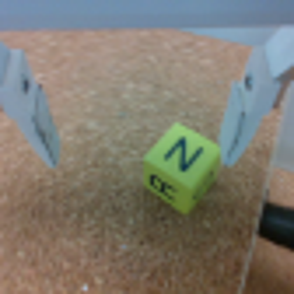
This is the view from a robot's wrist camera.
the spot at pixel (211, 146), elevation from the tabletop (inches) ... 1.4
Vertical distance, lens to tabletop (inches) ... 8.3
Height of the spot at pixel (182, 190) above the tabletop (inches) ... 1.1
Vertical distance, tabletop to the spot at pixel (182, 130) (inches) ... 1.4
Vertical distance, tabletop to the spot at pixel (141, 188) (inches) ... 0.0
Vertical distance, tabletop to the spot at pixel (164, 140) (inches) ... 1.4
